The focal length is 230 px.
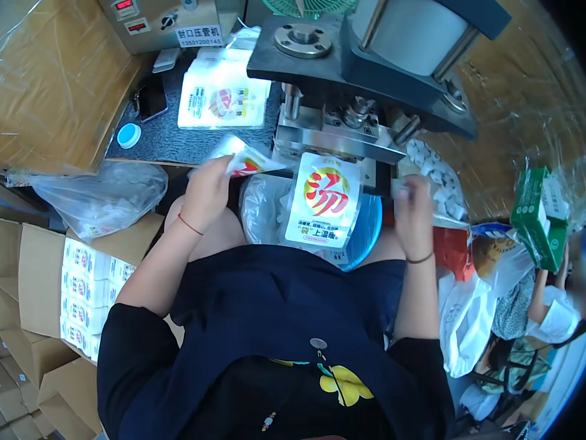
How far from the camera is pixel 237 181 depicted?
673 mm

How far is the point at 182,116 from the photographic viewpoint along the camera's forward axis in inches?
16.04

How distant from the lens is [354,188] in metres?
0.391

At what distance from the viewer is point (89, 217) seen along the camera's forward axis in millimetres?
484

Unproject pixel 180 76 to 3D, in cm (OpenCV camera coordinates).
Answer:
(-27.1, -36.4, 43.1)

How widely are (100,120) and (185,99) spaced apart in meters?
0.207

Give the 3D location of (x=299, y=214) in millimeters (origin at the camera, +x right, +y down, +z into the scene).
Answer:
(11, -10, 383)

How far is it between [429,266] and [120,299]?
1.789ft

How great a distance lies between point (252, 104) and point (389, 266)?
57.1 centimetres

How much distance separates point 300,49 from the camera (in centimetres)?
16.0

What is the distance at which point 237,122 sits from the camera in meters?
0.436

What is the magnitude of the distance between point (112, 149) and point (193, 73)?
266mm

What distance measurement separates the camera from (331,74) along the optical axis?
6.49 inches

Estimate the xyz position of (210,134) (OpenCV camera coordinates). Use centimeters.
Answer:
(-16.7, -17.9, 42.7)

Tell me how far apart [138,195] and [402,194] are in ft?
2.575

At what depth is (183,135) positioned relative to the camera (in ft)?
1.384

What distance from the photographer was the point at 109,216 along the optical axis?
552 millimetres

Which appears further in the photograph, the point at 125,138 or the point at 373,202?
the point at 373,202

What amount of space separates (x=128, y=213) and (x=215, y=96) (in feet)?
1.586

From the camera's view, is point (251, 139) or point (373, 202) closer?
point (251, 139)
